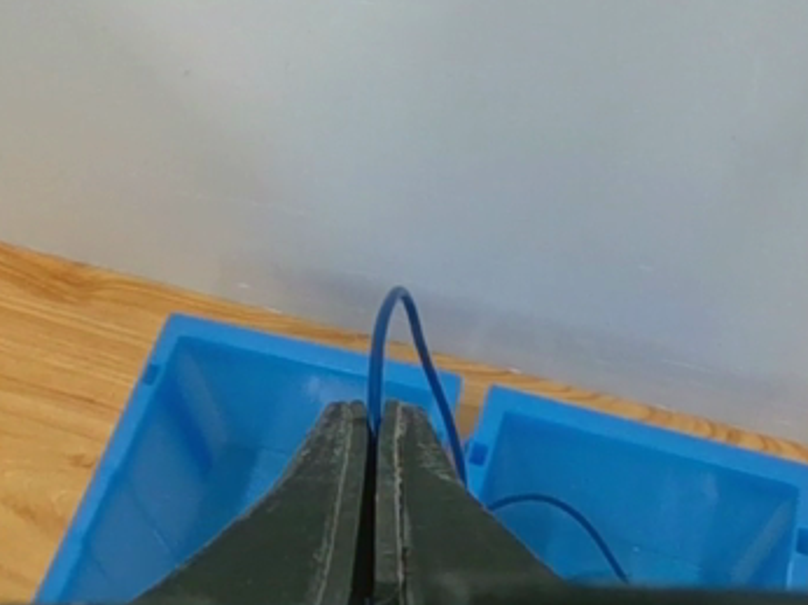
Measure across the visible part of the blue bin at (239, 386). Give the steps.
True size ≈ 14.7 cm
Edge pixels: (52, 564), (286, 339)
Apparent size = √((286 - 52)² + (564 - 339)²) = 325 px
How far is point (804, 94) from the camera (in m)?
0.376
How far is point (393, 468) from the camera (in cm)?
11.2
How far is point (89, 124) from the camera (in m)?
0.545
